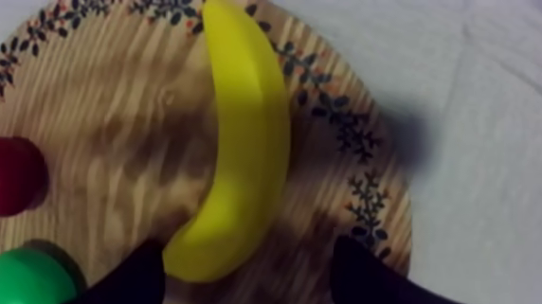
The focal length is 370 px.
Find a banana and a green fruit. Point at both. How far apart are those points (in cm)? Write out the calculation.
Banana: at (242, 142), depth ≈ 17.0 cm
Green fruit: at (24, 289), depth ≈ 18.1 cm
Gap in the image plane ≈ 15.2 cm
Depth gap = 18.1 − 17.0 = 1.1 cm
Distance = √(gap in the image plane² + depth gap²) = √(15.2² + 1.1²) = 15.2 cm
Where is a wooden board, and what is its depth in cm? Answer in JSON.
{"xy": [114, 105], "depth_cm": 21.5}
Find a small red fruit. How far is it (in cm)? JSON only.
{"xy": [4, 174], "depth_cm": 18.5}
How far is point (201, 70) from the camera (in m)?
0.205
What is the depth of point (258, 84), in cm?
16.4
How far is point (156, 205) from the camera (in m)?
0.222
